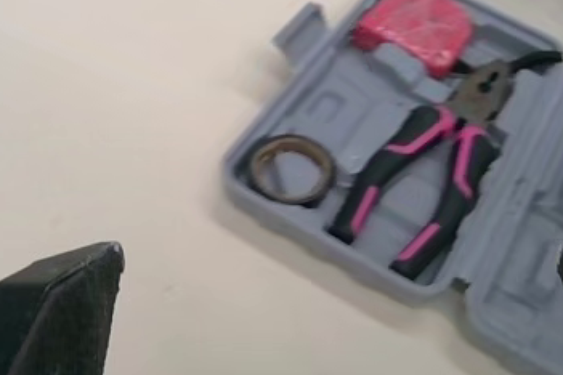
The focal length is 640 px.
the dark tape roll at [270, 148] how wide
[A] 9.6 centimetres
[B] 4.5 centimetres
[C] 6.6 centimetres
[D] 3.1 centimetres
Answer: B
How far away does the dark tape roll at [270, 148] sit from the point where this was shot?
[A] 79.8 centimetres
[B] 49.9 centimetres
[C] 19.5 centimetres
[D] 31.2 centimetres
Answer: D
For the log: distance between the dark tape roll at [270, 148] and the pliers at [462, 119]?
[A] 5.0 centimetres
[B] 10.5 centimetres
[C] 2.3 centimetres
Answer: B
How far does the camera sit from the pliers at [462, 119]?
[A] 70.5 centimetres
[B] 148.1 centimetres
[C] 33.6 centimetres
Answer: C
